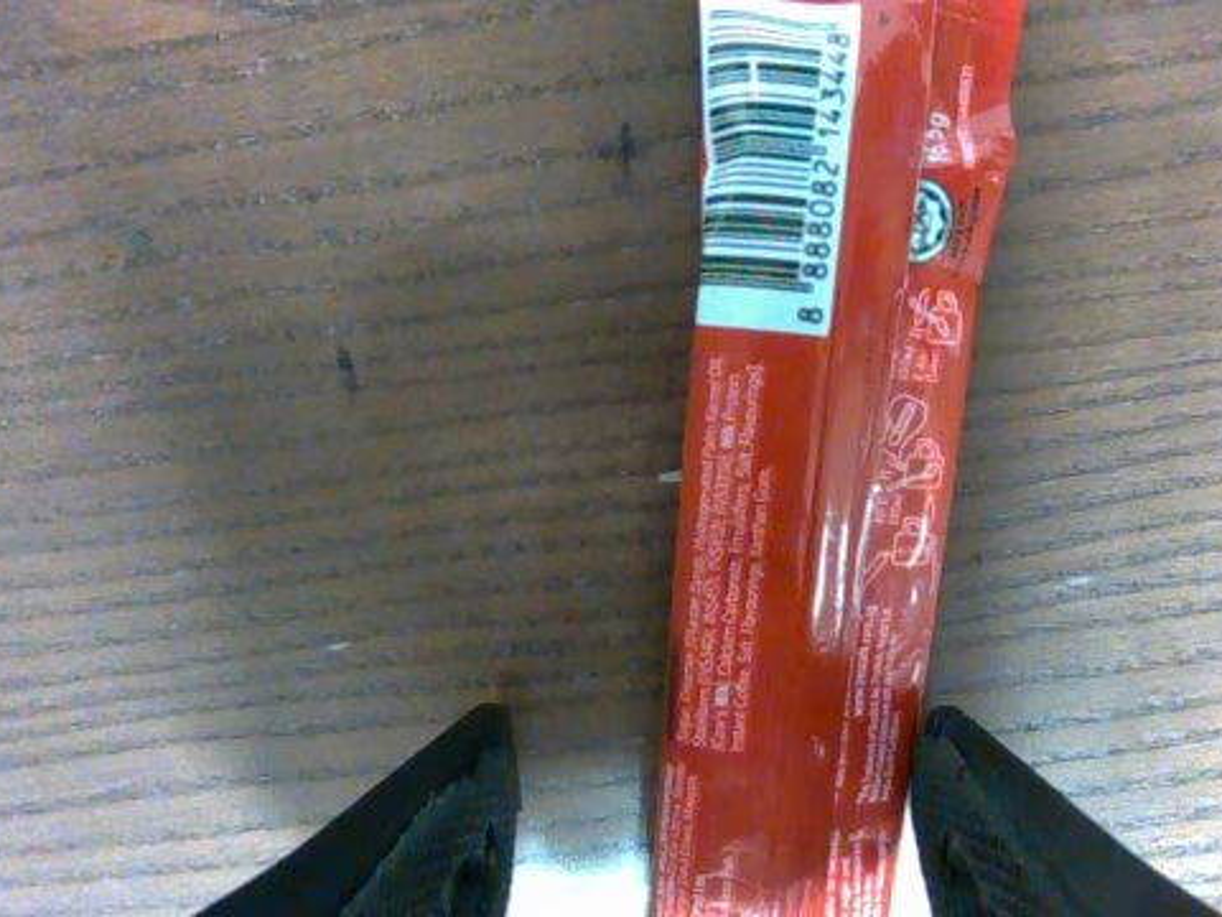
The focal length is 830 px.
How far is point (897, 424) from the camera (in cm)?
8.2
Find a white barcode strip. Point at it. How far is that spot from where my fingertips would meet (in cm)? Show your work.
Where the fingertips would meet: at (700, 752), depth ≈ 9.5 cm
White barcode strip: at (780, 47), depth ≈ 7.7 cm
Ahead = object depth − fingertip depth = 7.7 − 9.5 = -1.8 cm
Right of the fingertips ≈ 0.8 cm
Down from the fingertips ≈ -7.2 cm
Distance = √(ahead² + right² + down²) = √((-1.8)² + 0.8² + (-7.2)²) = 7.5 cm
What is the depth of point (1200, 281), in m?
0.091
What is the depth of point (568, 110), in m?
0.086
